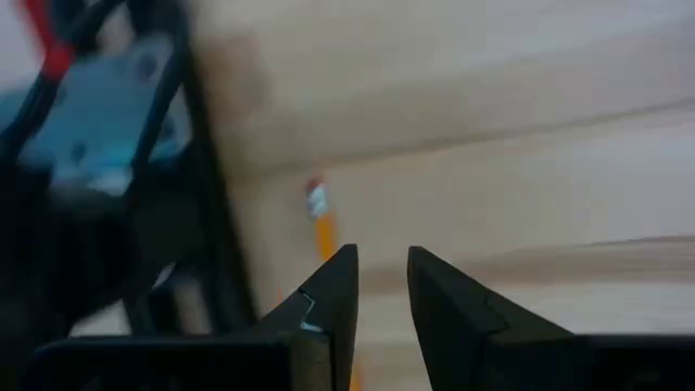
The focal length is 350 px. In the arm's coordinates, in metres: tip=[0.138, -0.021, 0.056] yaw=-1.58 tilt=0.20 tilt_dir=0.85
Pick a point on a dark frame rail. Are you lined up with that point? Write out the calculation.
Dark frame rail: pixel (212, 206)
Going straight down, the gripper lands at: (392, 211)
Error right in the image ≈ -0.088 m
Error up in the image ≈ 0.001 m
Image right, in the arm's axes = (cos(yaw), sin(yaw)) = (cos(-1.58), sin(-1.58)) = (-0.009, -1.000)
Image up, in the arm's axes = (-sin(yaw), cos(yaw)) = (1.000, -0.009)
Move = error right × image right + error up × image up = -0.088 × (-0.009, -1.000) + 0.001 × (1.000, -0.009) = (0.002, 0.088) m
Goal = tip + move = (0.138, -0.021) + (0.002, 0.088) = (0.140, 0.067) m
Distance to move = √(0.002² + 0.088²) = 0.088 m
Lined up (within 0.02 m)? 0.088 ≥ 0.02, so no
